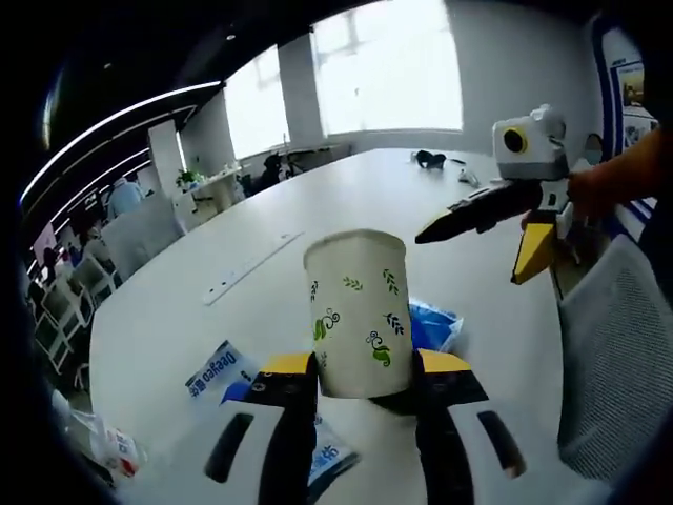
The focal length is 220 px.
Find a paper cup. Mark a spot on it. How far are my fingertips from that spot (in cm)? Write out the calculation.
Where the fingertips would meet: pixel (353, 345), depth ≈ 12.4 cm
Paper cup: pixel (355, 273), depth ≈ 10.5 cm
Forward = object depth - fingertip depth = 10.5 - 12.4 = -1.9 cm
Right of the fingertips ≈ 0.2 cm
Down from the fingertips ≈ -4.4 cm
Distance = √(forward² + right² + down²) = √((-1.9)² + 0.2² + (-4.4)²) = 4.8 cm
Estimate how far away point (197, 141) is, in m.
3.90
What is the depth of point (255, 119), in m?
2.92
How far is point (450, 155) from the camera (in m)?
1.32
